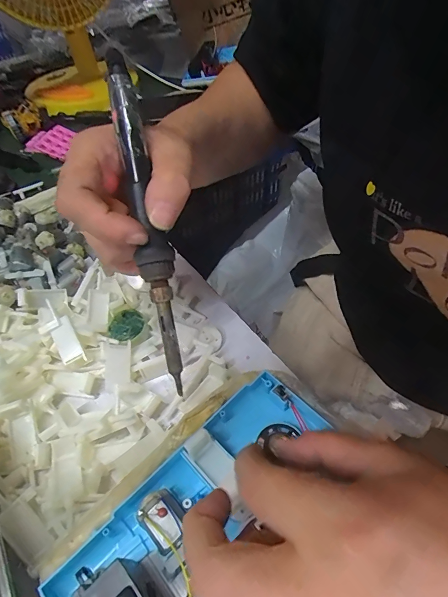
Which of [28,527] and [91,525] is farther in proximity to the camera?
[28,527]

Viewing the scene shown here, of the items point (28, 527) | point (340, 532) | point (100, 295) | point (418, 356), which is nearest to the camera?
point (340, 532)

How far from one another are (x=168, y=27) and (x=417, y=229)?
0.938 meters

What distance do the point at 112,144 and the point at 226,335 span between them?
0.560ft

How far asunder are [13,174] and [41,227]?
18.4 centimetres

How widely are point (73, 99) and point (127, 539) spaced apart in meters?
0.634

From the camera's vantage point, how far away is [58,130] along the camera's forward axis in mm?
522

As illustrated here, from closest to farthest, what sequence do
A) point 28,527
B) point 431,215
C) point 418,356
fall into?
1. point 431,215
2. point 28,527
3. point 418,356

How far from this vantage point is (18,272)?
317 millimetres

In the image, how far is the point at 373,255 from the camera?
425 millimetres

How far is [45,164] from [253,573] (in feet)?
1.744

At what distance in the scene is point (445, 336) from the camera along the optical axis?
1.300 feet

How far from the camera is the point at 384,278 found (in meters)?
0.426

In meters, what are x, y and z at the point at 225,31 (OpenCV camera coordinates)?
(0.002, -0.491, 0.659)

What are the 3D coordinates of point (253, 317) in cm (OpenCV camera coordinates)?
(6.3, 4.1, 75.8)

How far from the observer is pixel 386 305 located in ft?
1.402

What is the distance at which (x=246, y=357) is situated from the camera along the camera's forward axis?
29.1cm

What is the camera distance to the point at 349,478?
0.532ft

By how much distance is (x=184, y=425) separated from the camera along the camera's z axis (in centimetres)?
21.8

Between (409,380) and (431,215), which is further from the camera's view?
(409,380)

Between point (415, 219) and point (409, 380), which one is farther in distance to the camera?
point (409, 380)

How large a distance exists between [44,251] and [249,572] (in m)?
0.313

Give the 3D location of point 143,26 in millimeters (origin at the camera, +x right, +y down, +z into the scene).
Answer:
(-177, -598, 787)
